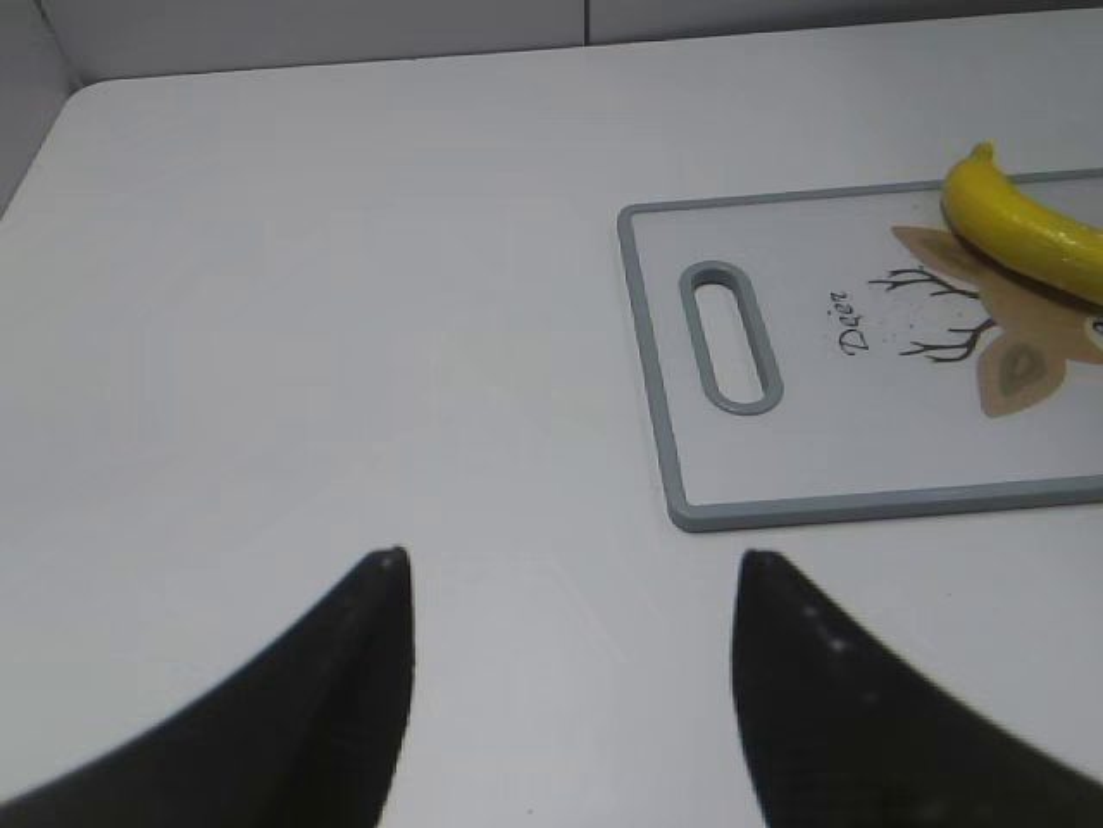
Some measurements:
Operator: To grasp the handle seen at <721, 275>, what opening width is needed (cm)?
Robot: 4.1cm
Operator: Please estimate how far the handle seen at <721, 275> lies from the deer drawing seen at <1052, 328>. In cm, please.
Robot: 17.1cm
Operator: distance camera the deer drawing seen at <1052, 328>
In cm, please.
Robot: 44.3cm
